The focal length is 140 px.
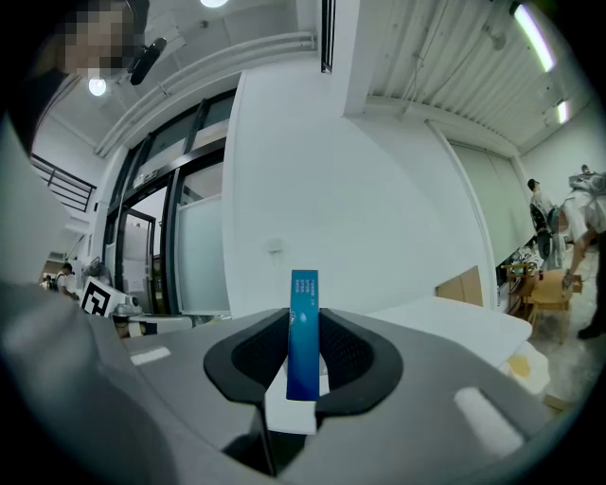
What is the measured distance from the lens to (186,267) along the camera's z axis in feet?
4.30

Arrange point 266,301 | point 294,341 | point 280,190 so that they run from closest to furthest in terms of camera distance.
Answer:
point 294,341, point 266,301, point 280,190

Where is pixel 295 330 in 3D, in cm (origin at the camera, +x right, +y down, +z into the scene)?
(-0.5, 6.7, 9.6)

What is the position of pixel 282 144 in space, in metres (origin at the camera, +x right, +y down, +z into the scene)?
(-0.179, -0.839, 1.110)

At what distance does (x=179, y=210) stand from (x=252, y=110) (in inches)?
58.94

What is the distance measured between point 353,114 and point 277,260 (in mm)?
1603

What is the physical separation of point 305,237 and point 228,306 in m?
0.99

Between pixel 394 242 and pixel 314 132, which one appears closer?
pixel 394 242

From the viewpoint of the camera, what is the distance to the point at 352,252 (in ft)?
2.95

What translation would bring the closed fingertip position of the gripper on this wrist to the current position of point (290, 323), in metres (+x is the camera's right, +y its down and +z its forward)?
(-0.003, 0.010, -0.008)

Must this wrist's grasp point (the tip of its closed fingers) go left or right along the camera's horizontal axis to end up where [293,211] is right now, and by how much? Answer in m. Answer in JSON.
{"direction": "left", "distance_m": 0.062}

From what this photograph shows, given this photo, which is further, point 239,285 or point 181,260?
point 181,260

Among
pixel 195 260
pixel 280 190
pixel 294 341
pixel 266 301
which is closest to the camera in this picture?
pixel 294 341

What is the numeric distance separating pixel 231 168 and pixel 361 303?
1.44 m

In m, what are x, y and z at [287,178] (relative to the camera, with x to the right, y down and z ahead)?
(-0.119, -0.469, 1.033)

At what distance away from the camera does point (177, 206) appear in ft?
4.71

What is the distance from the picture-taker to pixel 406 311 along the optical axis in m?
0.59

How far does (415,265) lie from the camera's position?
856 mm

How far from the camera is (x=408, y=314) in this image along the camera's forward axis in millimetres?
562

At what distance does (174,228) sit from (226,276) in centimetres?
117.4

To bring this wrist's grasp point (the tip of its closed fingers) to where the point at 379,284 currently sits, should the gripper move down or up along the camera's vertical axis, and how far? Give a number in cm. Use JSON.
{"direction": "down", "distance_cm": 23.8}

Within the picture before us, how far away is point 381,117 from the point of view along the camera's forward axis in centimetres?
115.6

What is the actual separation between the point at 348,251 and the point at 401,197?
0.62m

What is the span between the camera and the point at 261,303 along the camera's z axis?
0.86 meters

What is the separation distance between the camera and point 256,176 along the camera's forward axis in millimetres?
1053

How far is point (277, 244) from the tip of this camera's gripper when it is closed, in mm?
825

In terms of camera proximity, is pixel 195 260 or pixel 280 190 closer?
pixel 280 190
